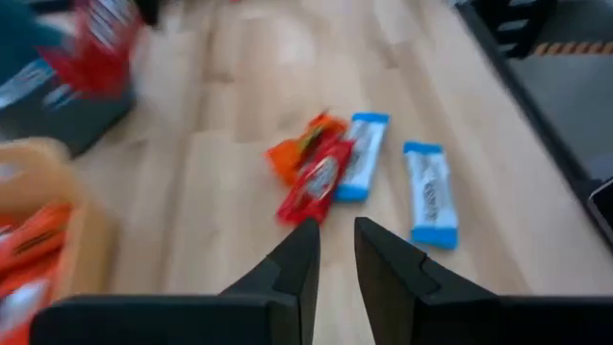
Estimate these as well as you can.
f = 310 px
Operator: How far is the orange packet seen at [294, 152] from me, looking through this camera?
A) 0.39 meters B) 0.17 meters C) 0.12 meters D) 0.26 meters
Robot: D)
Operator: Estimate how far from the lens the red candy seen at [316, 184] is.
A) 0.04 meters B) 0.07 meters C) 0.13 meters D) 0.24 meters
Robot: D)
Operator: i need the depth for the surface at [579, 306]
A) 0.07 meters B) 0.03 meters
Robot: B)
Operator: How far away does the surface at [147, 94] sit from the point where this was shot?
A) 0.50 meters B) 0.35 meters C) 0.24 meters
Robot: B)
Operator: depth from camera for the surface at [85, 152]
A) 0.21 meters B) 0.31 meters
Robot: B)
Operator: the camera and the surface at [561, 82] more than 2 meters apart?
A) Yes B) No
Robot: B)
